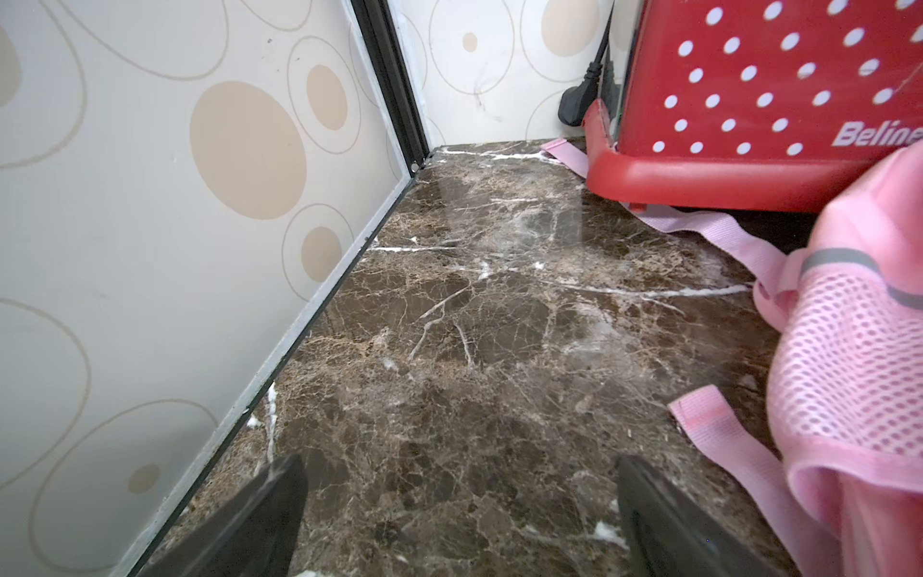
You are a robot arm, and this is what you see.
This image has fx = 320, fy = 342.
Figure out the three-component gripper-frame offset to the pink strap at (714, 234). Spell it out.
=> one hundred sixty-four millimetres right; twenty-three millimetres up; one hundred thirty-six millimetres forward
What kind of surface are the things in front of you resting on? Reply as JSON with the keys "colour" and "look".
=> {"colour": "dark brown", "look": "marble with pale veins"}
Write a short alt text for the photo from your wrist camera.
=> A marble-patterned surface beside a patterned white panel, with a red object and pink mesh fabric with straps on the right.
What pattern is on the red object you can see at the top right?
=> White polka dots
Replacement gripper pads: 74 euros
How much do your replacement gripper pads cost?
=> 74 euros
